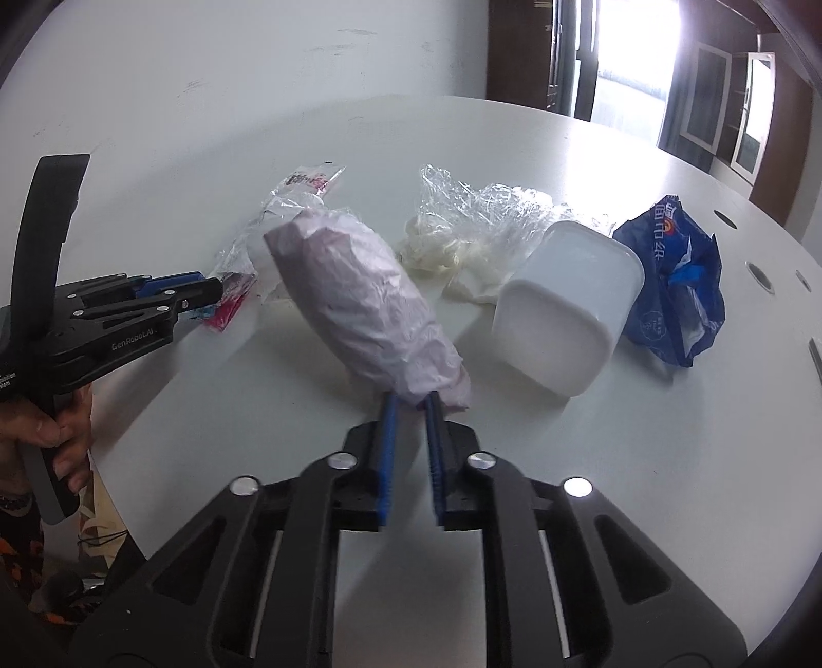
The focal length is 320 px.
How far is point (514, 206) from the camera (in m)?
0.171
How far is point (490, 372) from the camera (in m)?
0.155
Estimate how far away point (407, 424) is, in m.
0.139
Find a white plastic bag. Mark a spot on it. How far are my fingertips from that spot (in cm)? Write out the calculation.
Where the fingertips would meet: pixel (412, 411), depth ≈ 12.9 cm
White plastic bag: pixel (343, 277), depth ≈ 11.3 cm
Ahead = object depth − fingertip depth = 11.3 − 12.9 = -1.6 cm
Right of the fingertips ≈ -2.5 cm
Down from the fingertips ≈ -5.4 cm
Distance = √(ahead² + right² + down²) = √((-1.6)² + (-2.5)² + (-5.4)²) = 6.2 cm
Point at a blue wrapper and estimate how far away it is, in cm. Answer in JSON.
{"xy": [677, 314], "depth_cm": 13.3}
